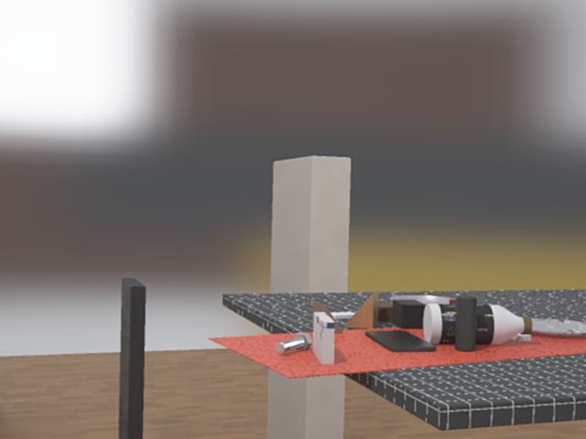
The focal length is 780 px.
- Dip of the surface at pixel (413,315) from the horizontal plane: 90 deg
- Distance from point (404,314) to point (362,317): 8 cm
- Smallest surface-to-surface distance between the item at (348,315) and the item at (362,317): 5 cm
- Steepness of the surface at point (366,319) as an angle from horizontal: 90 deg
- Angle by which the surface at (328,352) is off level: 90 deg
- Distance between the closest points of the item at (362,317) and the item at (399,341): 6 cm
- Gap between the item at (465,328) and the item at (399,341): 3 cm
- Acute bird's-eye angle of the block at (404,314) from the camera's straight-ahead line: 6 deg
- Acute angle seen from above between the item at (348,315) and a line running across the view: 28 deg
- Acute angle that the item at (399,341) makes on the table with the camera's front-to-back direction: 10 deg
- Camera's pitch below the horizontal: 1 deg
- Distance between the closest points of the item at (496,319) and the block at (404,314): 11 cm
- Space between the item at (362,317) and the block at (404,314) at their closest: 3 cm
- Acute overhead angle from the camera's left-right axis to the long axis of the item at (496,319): 3 deg
